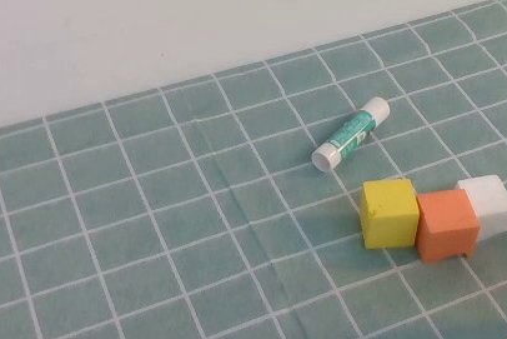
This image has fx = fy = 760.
Q1. If the orange block at pixel (448, 227) must leave the photo by the nearest side, which way does it travel, left or right?
A) left B) right
A1. B)

Q2. From the viewpoint of someone looking out from the camera, is the orange block at pixel (448, 227) on their left or right?
A) right B) left
A2. A)

